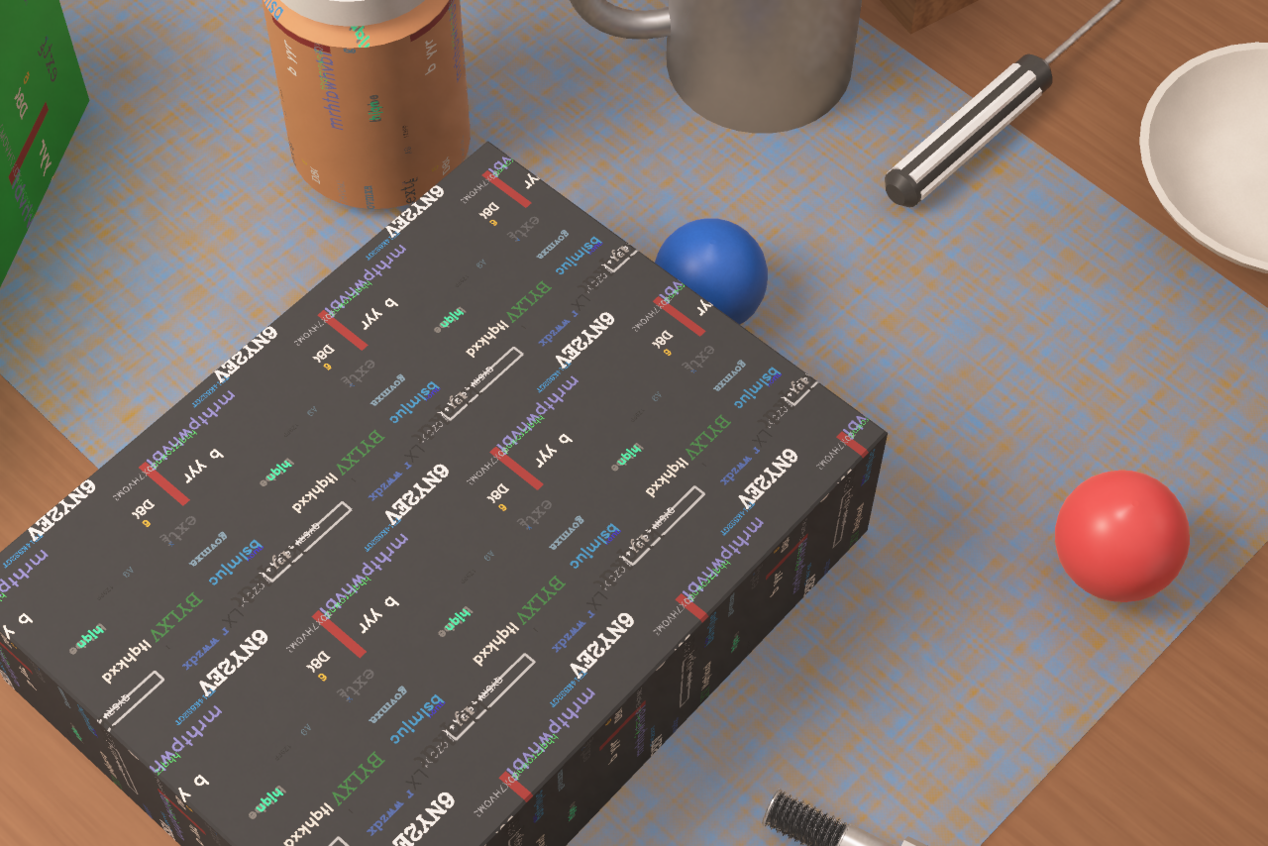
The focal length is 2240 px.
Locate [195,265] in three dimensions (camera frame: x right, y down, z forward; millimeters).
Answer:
(-146, -52, 747)

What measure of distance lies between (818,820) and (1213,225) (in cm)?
26.0

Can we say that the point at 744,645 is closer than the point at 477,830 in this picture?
No

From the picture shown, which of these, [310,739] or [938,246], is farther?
[938,246]

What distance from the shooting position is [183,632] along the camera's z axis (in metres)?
0.610

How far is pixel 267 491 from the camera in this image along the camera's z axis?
2.076 ft

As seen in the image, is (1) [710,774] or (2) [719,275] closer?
(1) [710,774]

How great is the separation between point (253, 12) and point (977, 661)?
351 mm

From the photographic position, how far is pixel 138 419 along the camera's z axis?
71.5 centimetres

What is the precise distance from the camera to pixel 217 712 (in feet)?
1.960

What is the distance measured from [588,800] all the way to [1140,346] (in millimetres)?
245

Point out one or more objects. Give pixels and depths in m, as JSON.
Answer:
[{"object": "ball", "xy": [717, 264], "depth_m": 0.706}]

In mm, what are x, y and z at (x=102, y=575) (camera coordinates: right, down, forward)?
(-147, 42, 618)

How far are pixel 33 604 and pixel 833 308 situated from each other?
27.8 centimetres

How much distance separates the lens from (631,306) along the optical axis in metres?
0.668

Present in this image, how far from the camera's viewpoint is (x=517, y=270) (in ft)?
2.211

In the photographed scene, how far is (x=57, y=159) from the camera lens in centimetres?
76.6

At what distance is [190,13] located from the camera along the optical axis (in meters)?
0.805
